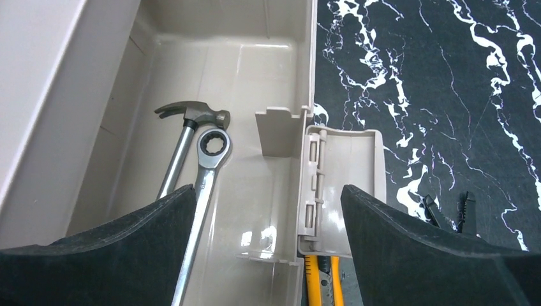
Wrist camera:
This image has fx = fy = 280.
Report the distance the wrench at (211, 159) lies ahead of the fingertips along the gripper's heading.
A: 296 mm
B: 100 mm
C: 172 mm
B: 100 mm
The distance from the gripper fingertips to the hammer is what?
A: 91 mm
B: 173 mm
B: 173 mm
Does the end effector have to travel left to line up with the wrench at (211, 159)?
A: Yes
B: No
A: Yes
